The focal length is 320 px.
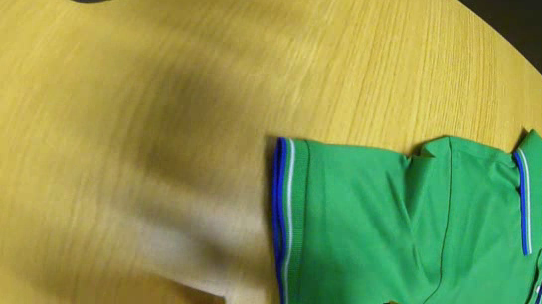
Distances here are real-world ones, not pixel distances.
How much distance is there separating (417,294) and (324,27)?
197 millimetres

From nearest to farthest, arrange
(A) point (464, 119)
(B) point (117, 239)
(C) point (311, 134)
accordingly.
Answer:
1. (B) point (117, 239)
2. (C) point (311, 134)
3. (A) point (464, 119)

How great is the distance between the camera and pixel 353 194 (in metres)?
0.162

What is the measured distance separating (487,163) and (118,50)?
258mm

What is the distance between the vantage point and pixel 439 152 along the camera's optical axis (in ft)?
0.609

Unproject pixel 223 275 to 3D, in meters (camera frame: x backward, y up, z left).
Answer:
(-0.140, -0.066, 0.024)

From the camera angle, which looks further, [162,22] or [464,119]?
[464,119]

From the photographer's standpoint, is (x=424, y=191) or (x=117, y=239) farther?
(x=424, y=191)

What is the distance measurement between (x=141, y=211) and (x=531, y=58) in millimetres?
399

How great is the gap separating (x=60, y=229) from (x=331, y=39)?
0.615 ft

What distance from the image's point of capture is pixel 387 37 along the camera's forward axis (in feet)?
0.642

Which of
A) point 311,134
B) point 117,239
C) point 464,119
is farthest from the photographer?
point 464,119

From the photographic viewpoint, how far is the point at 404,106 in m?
0.188

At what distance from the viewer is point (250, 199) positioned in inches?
5.93

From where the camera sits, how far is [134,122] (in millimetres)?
141

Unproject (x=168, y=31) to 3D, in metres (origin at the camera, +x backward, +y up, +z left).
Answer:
(-0.153, 0.074, 0.056)

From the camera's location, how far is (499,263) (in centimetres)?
19.0

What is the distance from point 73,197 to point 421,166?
18.9 centimetres

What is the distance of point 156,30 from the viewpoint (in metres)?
0.151

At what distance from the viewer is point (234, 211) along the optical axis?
0.483 ft

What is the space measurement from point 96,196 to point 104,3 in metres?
0.119

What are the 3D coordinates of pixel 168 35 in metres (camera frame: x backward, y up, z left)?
(-0.153, 0.071, 0.056)

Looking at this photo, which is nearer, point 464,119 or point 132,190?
point 132,190
